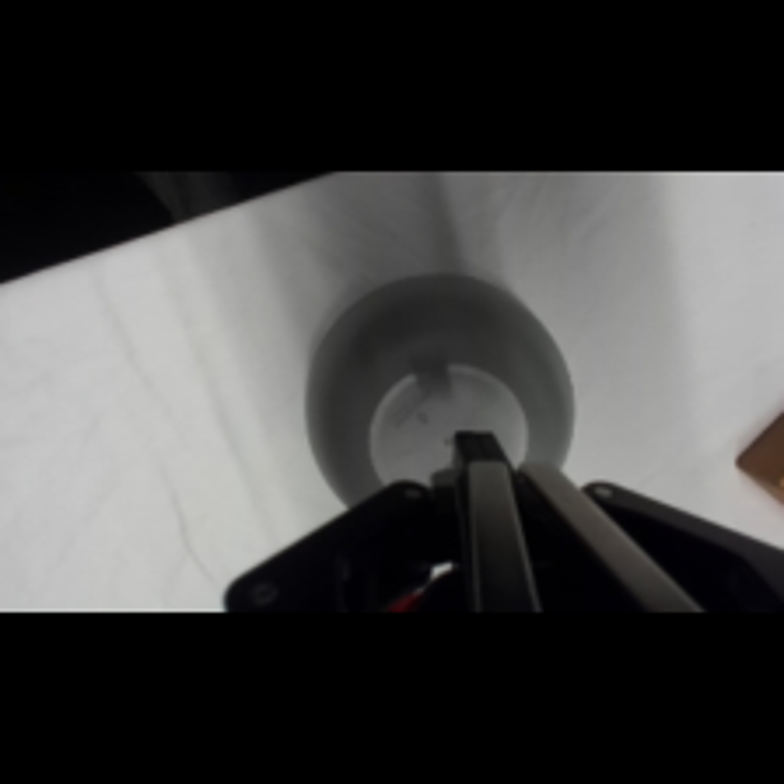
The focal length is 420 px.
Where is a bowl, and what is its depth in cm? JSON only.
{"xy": [439, 404], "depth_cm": 21.9}
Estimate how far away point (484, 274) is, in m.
0.266
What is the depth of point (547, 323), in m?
0.273
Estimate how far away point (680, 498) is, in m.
0.300
